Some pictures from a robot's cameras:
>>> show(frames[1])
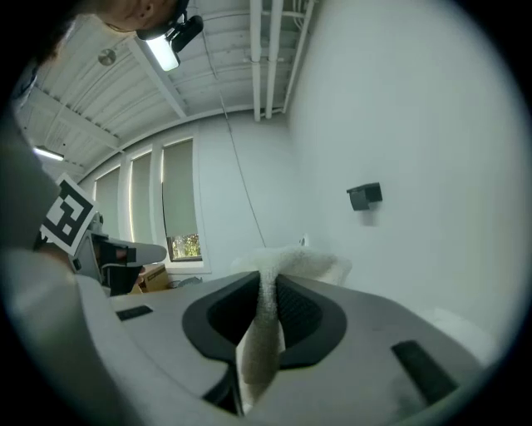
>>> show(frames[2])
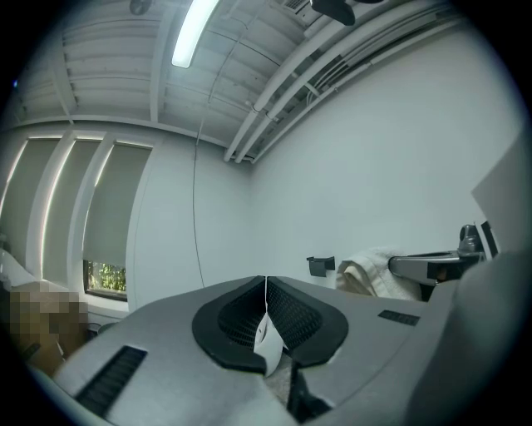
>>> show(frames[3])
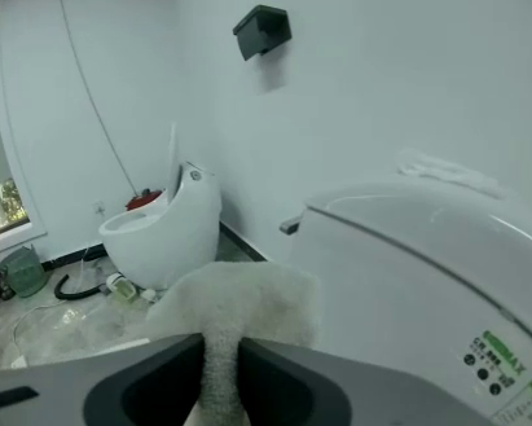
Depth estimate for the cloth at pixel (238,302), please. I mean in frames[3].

Approximately 0.1 metres

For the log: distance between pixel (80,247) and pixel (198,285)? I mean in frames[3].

Approximately 1.9 metres

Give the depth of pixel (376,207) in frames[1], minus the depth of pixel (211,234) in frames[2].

-1.0 metres

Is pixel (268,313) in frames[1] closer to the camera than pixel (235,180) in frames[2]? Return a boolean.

True

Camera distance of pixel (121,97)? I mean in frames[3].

Approximately 1.1 metres

